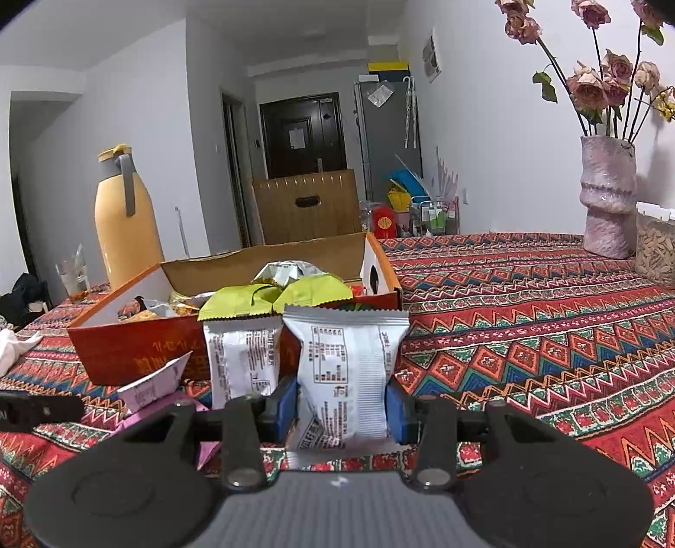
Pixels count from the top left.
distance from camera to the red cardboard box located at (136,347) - 0.2 metres.
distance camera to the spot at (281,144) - 4.4 metres.
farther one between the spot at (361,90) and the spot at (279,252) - The spot at (361,90).
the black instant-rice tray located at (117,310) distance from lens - Not in view.
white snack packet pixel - (346,371)
